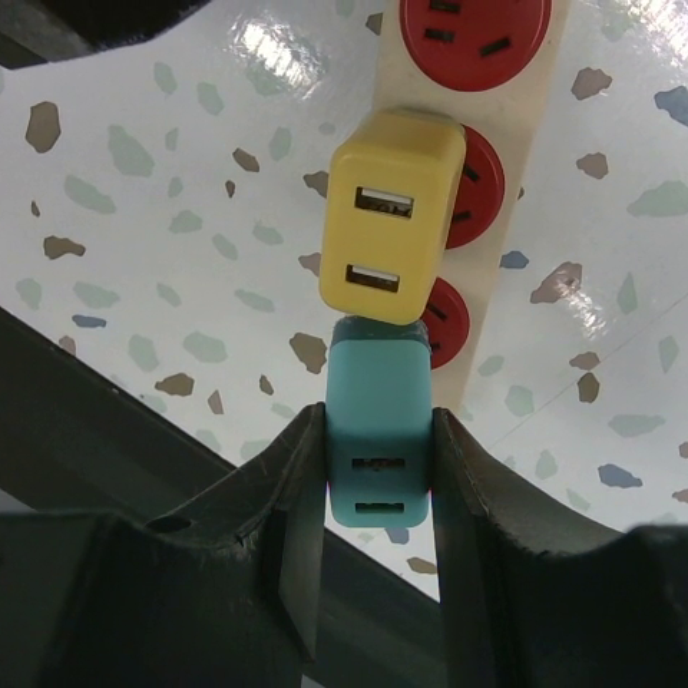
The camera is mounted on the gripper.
[request] right or left: where does the teal plug at 379,376 have to go to get to the white power strip?
[reply] Right.
[request] Is the yellow plug at 394,172 narrow enough for the robot's fingers, which open to 6 centimeters?
[reply] Yes.
[request] Moving the white power strip toward the yellow plug at 394,172: is that a move to the left or to the right in this view?
[reply] Left.
